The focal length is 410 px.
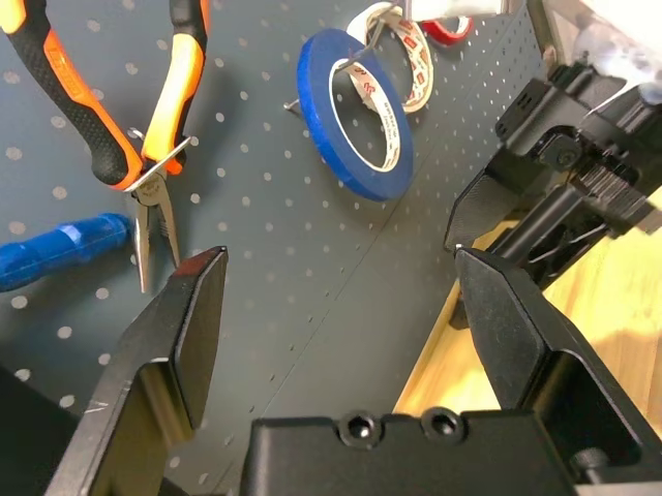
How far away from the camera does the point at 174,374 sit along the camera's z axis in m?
0.079

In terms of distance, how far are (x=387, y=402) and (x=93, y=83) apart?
0.282m

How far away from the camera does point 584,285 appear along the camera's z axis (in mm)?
365

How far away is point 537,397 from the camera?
0.089 meters

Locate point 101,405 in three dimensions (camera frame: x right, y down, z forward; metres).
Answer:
(-0.038, 0.026, 0.067)

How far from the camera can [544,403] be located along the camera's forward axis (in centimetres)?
8.8

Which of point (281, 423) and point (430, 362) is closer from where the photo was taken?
point (281, 423)

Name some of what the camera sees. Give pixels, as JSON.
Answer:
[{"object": "pliers", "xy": [156, 114]}, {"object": "blue tape ring", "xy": [356, 114]}]

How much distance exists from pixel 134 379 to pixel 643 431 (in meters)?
0.087

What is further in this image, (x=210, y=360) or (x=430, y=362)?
(x=430, y=362)

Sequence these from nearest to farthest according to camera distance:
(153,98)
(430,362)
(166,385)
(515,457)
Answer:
(515,457) < (166,385) < (153,98) < (430,362)

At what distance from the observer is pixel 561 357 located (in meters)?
0.082

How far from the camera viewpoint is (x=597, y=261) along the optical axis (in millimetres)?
377

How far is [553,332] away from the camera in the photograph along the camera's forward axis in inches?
3.38

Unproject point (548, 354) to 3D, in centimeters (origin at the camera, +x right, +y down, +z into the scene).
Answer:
(4.4, 2.1, 8.2)

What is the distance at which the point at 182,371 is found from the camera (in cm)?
8.1

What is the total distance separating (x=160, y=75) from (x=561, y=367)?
218 mm

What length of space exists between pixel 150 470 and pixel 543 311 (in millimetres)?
89
